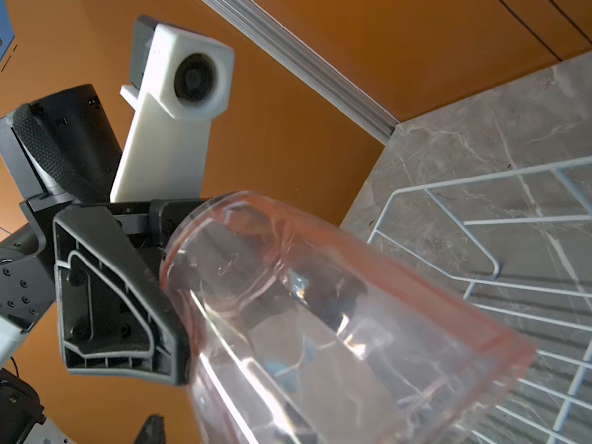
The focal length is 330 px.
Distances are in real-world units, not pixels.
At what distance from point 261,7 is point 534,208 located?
58.6 cm

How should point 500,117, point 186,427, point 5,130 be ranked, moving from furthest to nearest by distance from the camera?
point 186,427, point 500,117, point 5,130

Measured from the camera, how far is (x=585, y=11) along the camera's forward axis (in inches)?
18.79

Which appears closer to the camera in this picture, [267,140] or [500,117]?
[500,117]

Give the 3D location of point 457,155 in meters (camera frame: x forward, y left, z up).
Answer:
(0.572, -0.232, 0.091)

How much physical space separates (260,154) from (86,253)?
65.7 cm

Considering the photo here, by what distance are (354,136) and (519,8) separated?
1.188 feet

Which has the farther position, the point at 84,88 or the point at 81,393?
the point at 81,393

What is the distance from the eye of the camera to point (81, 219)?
0.385ft

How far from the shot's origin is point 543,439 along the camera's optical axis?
0.292 metres

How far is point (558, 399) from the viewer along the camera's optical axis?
299 millimetres

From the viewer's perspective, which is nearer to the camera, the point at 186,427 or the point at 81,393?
the point at 81,393

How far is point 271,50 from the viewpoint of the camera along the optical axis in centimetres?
74.2

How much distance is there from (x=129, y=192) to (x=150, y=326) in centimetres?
9.7

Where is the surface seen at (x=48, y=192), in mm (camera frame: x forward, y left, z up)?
(190, 160, 18)

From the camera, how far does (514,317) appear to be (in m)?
0.362

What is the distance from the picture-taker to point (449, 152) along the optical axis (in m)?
0.591

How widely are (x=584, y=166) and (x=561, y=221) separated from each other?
6.1 cm

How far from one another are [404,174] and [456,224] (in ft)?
0.642

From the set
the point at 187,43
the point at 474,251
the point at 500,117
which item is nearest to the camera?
the point at 187,43

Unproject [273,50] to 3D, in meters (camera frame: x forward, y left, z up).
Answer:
(0.742, 0.056, 0.343)

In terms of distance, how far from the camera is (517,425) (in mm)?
308

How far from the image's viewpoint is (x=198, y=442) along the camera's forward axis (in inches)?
28.78
